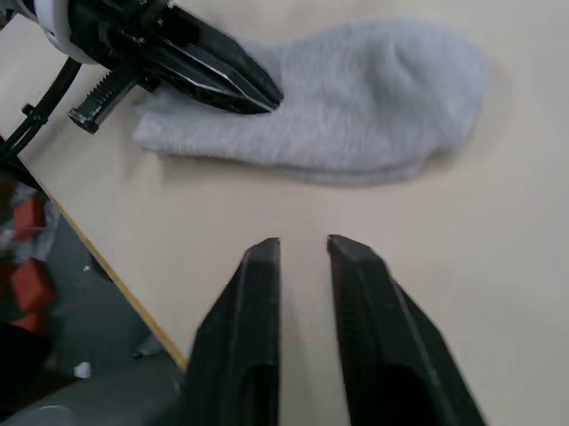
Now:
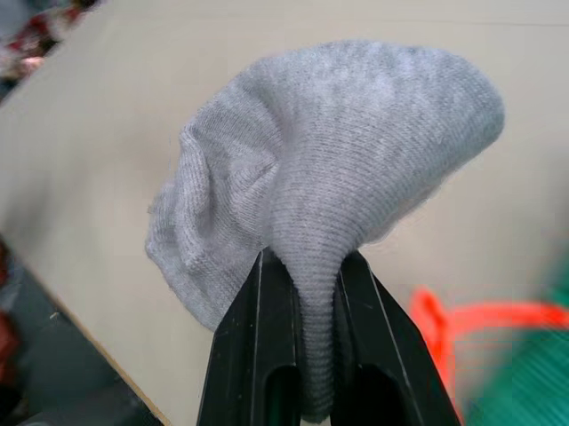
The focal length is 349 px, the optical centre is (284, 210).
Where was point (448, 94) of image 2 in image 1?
moved
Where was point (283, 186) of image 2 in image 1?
moved
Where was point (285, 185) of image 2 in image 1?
moved
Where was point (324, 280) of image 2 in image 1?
moved
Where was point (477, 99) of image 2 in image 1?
moved
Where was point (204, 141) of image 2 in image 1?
moved
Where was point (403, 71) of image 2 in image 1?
moved
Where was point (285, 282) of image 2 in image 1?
on the gripper
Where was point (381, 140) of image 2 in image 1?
moved
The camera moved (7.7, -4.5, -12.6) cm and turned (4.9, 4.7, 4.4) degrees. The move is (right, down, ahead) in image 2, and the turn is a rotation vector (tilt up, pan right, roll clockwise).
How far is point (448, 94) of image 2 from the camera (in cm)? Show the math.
Same point in image 1: it moved, so can't triangulate
Depth: about 7.8 cm
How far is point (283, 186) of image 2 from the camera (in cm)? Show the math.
Same point in image 1: it moved, so can't triangulate
Depth: about 8.3 cm
